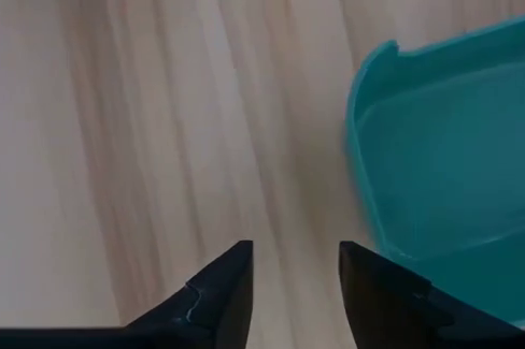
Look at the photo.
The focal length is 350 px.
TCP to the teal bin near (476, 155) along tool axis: 7cm.
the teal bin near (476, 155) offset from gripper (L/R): Right 9cm.
